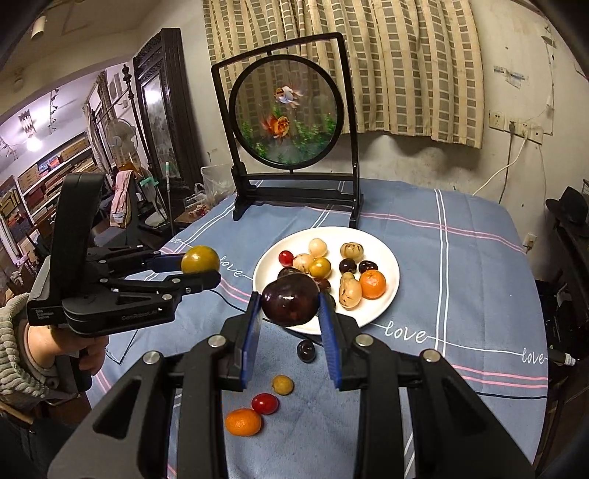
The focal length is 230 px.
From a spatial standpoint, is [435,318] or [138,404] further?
[435,318]

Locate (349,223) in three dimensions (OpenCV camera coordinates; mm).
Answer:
(137, -40, 521)

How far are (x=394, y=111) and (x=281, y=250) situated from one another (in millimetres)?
822

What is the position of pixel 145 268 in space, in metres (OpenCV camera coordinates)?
(-0.145, 0.028, 0.191)

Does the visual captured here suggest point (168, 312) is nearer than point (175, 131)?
Yes

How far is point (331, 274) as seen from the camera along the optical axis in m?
0.414

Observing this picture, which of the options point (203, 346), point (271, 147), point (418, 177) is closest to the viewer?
point (203, 346)

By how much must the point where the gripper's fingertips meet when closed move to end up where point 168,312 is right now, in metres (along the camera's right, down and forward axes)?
(-0.086, 0.012, 0.003)

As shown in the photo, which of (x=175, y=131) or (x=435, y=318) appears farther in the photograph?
(x=175, y=131)

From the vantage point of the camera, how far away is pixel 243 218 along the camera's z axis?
25.27 inches

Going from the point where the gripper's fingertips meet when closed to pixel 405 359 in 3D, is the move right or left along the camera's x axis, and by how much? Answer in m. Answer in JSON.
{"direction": "right", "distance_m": 0.040}

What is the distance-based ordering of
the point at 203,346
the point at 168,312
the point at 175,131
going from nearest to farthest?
the point at 203,346, the point at 168,312, the point at 175,131

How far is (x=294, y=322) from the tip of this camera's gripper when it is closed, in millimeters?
19

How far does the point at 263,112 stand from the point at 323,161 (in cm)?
77.4

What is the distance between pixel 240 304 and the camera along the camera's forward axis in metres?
0.397

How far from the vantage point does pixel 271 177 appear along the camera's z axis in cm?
60.9

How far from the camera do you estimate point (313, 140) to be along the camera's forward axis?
50.3 cm

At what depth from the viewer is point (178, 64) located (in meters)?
1.093

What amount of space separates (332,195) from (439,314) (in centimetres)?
38.6

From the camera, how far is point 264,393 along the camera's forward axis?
0.792 feet

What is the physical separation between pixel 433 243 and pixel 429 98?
0.752m

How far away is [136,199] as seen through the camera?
1.741 m

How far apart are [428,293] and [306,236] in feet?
0.897

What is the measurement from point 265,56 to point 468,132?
2.739 feet

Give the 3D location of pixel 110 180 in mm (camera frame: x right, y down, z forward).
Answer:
(-3022, -998, 2781)

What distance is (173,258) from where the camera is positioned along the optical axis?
8.09 inches

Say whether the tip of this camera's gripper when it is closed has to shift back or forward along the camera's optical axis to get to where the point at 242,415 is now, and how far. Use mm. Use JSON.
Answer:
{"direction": "forward", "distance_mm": 78}
